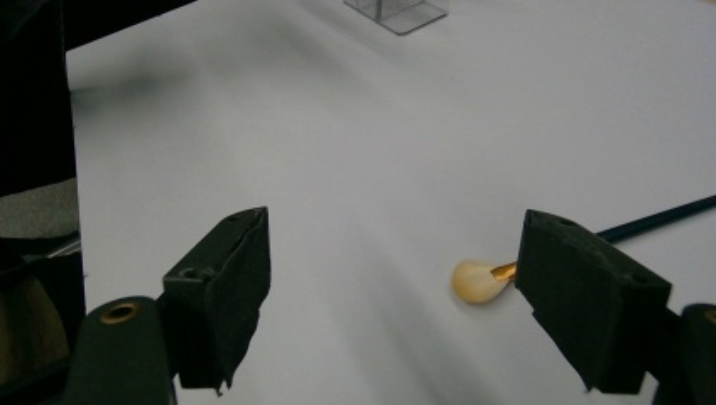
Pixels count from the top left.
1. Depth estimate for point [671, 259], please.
About 0.170 meters.
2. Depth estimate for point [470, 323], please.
About 0.171 meters.
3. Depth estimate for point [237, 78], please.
About 0.360 meters.
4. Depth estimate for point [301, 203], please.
About 0.240 meters.
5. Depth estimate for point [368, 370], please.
About 0.167 meters.
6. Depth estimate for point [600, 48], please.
About 0.280 meters.
